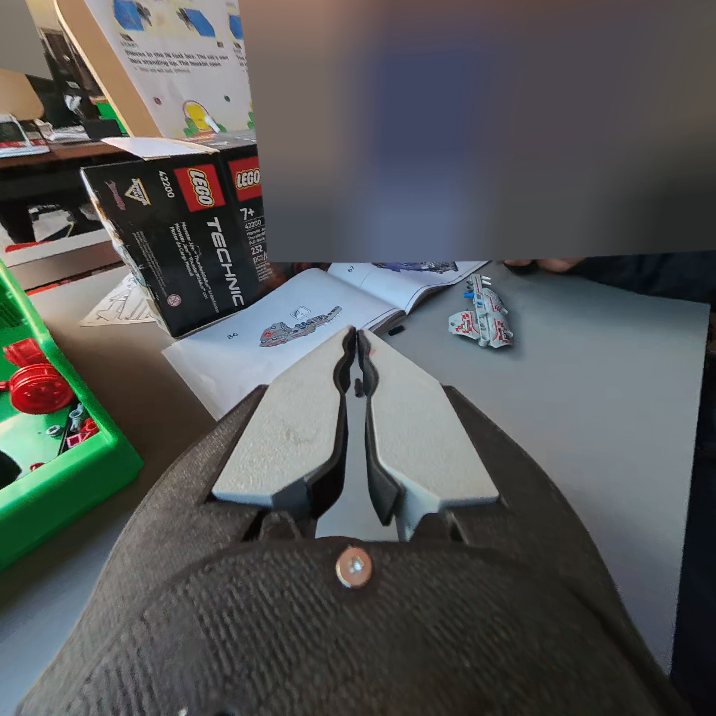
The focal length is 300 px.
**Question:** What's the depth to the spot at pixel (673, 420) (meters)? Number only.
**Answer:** 0.212

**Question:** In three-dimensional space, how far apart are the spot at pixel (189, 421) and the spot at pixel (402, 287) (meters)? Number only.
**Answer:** 0.234

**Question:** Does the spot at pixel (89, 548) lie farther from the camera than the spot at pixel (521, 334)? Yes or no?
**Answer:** no

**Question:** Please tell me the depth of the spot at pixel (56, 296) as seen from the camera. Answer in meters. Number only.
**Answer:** 0.345

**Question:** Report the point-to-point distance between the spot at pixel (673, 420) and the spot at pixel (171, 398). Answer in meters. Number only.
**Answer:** 0.368

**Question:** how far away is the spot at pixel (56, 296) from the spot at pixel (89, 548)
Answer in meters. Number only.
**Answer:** 0.325

